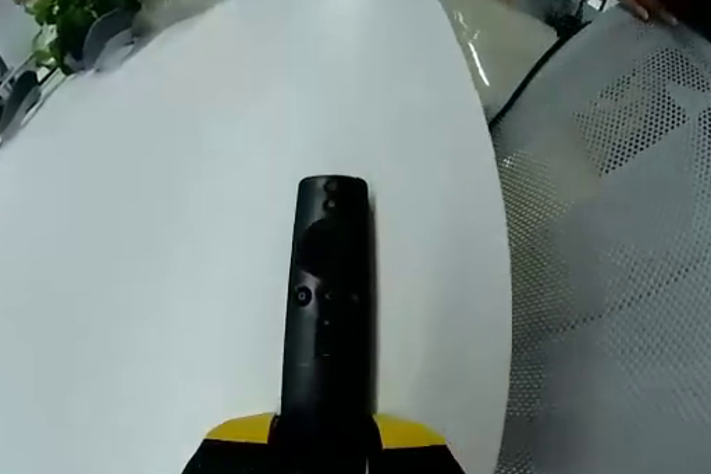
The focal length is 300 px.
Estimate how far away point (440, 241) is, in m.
0.152
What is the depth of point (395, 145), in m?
0.175
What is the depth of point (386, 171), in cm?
16.8
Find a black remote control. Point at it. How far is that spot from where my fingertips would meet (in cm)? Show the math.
Where the fingertips would meet: pixel (321, 383), depth ≈ 12.4 cm
Black remote control: pixel (322, 427), depth ≈ 10.0 cm
Ahead = object depth - fingertip depth = 10.0 - 12.4 = -2.4 cm
Right of the fingertips ≈ 0.1 cm
Down from the fingertips ≈ 0.9 cm
Total distance = sqrt(ahead^2 + right^2 + down^2) = sqrt((-2.4)^2 + 0.1^2 + 0.9^2) = 2.6 cm
